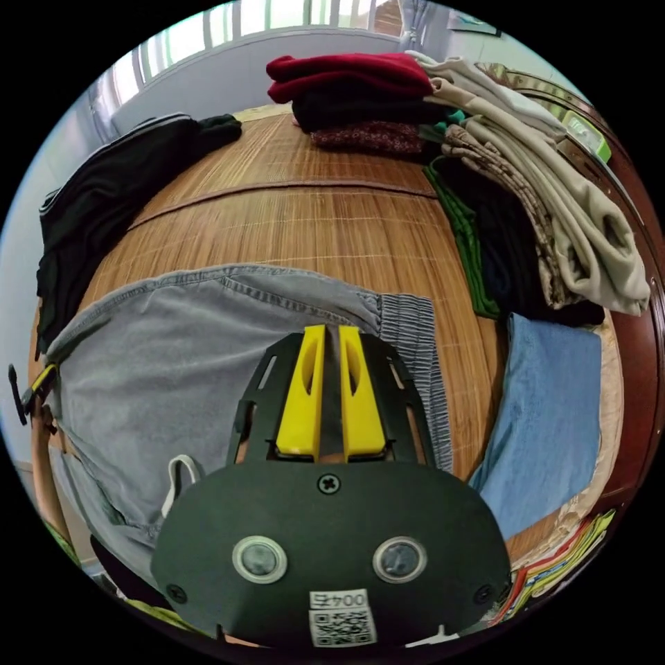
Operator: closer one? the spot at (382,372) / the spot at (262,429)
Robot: That would be the spot at (262,429).
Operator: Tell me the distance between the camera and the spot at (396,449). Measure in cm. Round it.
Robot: About 6 cm from the camera.
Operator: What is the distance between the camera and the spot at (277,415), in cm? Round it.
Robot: Its depth is about 7 cm.
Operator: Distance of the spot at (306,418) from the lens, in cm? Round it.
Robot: That's 7 cm.
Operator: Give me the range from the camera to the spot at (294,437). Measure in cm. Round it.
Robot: Roughly 6 cm.
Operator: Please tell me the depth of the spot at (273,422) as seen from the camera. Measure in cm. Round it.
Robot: It's roughly 7 cm from the lens.
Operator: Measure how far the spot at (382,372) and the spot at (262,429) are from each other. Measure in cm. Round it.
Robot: Roughly 6 cm in a straight line.
